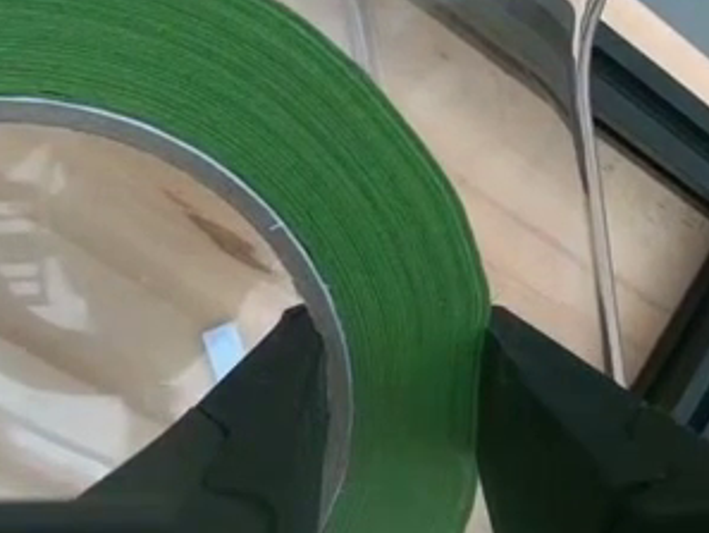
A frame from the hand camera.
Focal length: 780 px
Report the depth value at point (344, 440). ~9.8 centimeters
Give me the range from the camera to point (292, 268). ~9.2 centimeters
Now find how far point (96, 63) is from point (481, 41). ~15.4 centimeters
